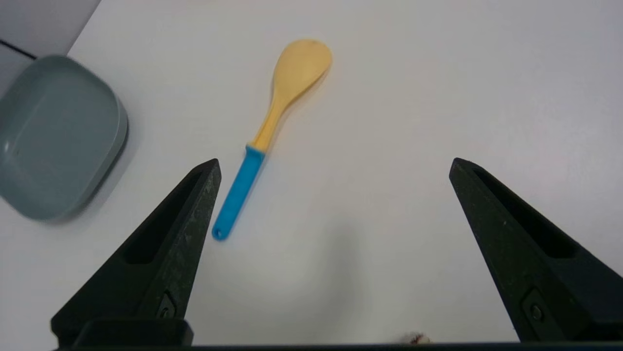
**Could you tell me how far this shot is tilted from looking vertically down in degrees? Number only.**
16

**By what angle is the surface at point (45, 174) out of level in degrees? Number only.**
4

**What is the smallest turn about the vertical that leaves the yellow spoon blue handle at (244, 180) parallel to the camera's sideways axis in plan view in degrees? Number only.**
64

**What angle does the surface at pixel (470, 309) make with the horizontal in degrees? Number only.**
0

